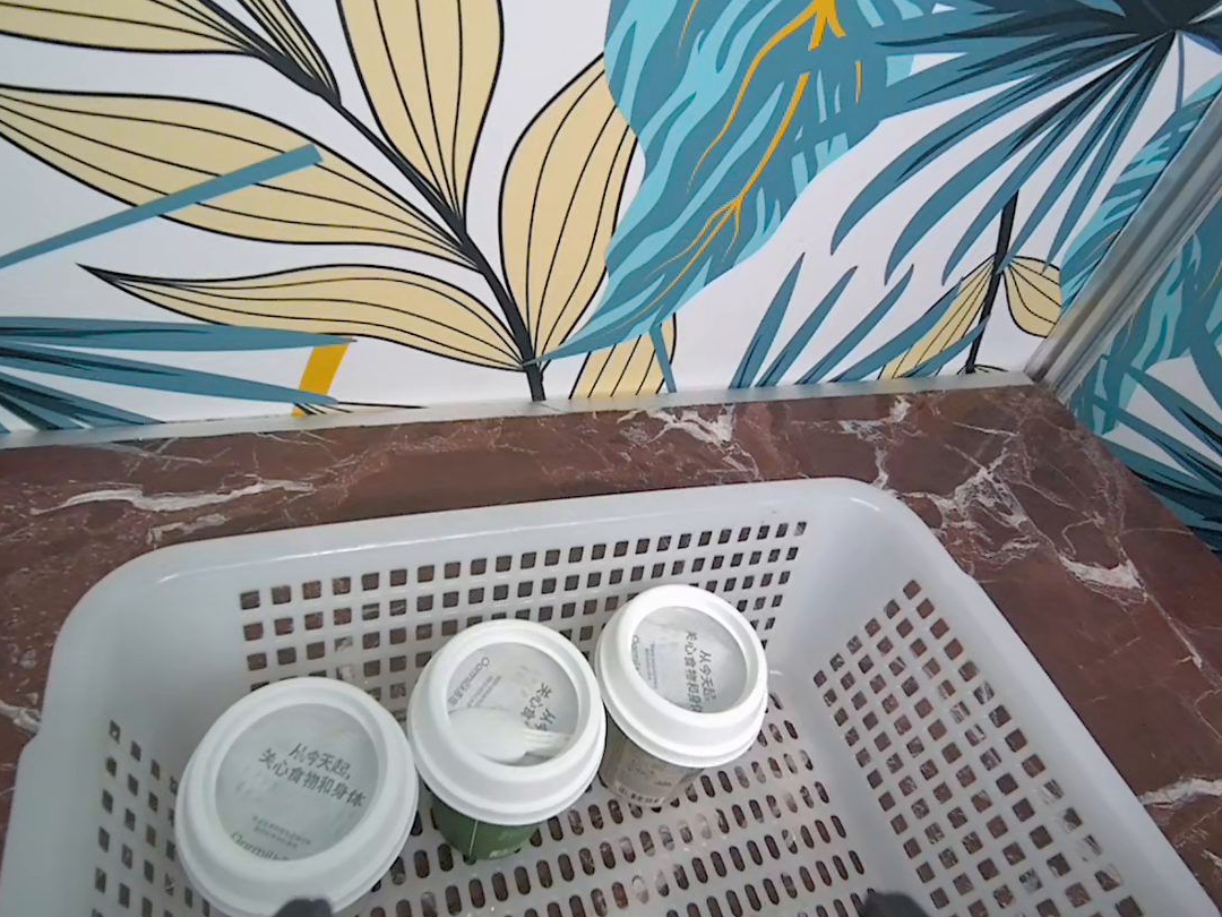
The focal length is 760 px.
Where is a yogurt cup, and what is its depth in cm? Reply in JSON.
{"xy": [681, 665], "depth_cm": 31.1}
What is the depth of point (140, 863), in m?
0.228
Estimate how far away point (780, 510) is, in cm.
35.2
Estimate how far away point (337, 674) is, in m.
0.304
